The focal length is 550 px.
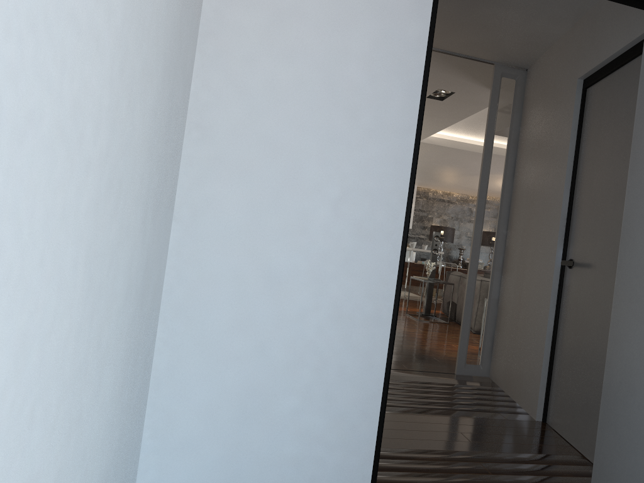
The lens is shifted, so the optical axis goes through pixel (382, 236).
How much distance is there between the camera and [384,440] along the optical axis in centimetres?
264

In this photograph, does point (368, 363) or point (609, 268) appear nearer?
point (368, 363)

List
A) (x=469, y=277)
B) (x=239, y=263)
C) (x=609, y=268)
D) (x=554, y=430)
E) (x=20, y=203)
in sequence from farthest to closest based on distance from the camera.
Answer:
(x=469, y=277)
(x=554, y=430)
(x=609, y=268)
(x=239, y=263)
(x=20, y=203)

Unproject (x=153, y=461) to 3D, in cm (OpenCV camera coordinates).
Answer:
(-73, 72, 176)

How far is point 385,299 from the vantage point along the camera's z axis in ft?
6.37

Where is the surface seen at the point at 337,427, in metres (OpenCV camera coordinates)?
(-0.16, 0.66, 1.90)

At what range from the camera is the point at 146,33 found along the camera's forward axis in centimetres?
102

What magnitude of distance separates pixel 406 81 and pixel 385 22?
22cm

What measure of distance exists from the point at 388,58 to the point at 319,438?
4.38 ft

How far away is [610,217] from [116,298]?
245cm

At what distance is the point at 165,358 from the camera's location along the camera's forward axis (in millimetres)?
1765

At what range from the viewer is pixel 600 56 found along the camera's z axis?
10.1 ft

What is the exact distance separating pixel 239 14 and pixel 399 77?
0.57 metres

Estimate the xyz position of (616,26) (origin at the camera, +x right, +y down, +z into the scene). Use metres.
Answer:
(1.25, -1.12, 2.95)

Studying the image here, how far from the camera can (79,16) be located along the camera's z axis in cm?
65

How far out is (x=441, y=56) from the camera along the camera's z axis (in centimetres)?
444

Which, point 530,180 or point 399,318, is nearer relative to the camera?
point 530,180

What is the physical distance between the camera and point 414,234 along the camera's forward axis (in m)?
13.5

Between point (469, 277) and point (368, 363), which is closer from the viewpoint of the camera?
point (368, 363)

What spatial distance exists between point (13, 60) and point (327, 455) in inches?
66.0

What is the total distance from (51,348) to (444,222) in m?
13.1

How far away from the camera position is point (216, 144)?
5.89 ft

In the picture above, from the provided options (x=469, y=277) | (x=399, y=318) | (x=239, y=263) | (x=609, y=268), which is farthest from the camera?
(x=399, y=318)
